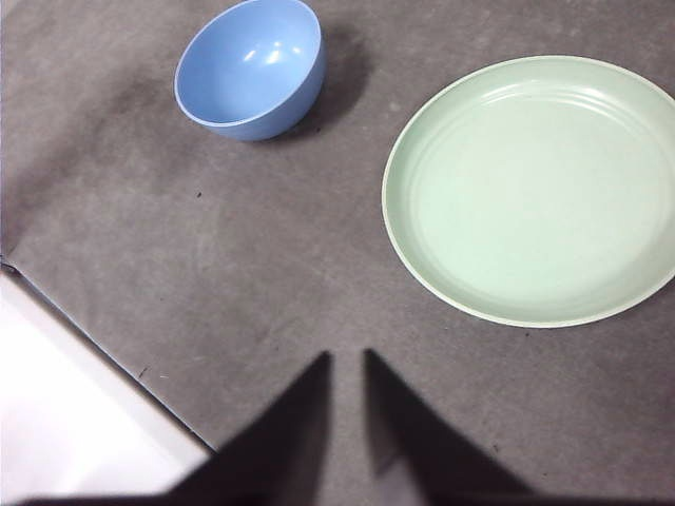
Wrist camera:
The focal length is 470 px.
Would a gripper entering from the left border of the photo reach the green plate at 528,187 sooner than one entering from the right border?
no
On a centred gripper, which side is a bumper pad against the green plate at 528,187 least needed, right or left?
left
